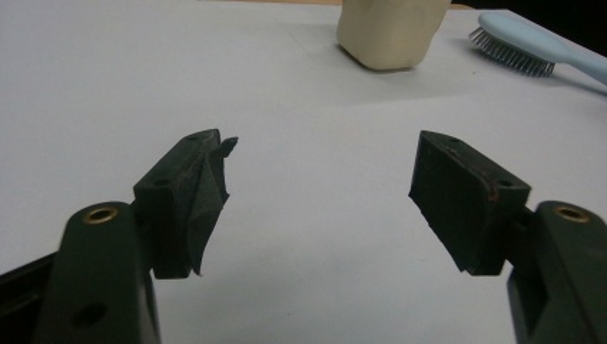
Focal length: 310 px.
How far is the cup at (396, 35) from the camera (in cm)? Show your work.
Actual size ≈ 9.8 cm
Endpoints: (337, 35), (434, 35)
Size in pixels = 434 − 337 = 97 px
Depth = focal length × actual size ÷ size in pixels = 310 × 9.8 ÷ 97 = 31.3 cm
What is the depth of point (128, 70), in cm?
24.3
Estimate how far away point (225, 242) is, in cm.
15.2
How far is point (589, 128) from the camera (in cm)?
31.6
